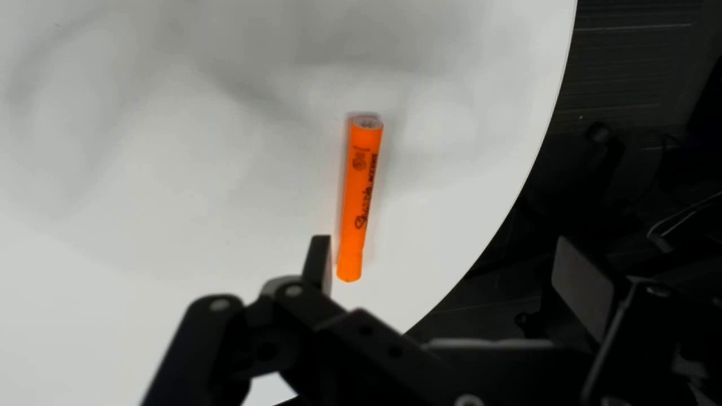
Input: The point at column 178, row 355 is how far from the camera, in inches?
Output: It's 3.5 in away.
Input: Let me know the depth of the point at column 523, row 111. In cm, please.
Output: 25.7 cm.
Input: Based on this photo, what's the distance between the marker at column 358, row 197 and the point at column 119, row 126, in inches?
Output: Straight line: 5.2 in.
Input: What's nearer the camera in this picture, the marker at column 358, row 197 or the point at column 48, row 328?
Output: The marker at column 358, row 197 is in front.
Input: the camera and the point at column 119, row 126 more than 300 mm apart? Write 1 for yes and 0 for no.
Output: 0
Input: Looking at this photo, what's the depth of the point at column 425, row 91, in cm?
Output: Somewhere near 23.6 cm.
